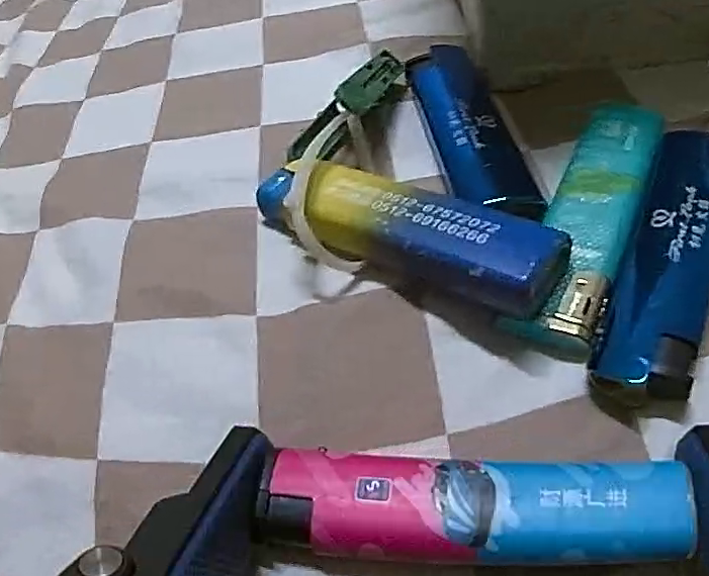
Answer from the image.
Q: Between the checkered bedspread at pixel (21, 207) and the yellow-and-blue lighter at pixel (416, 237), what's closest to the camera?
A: Going with the yellow-and-blue lighter.
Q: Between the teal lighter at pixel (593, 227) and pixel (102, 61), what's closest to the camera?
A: Going with the teal lighter at pixel (593, 227).
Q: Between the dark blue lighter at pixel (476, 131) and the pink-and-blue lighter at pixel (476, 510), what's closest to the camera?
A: Going with the pink-and-blue lighter.
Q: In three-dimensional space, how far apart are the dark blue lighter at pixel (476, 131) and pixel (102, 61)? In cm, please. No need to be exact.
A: Around 18 centimeters.
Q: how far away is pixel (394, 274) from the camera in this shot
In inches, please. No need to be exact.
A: 6 inches, roughly.
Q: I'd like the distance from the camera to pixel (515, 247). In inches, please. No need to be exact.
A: Close to 5 inches.
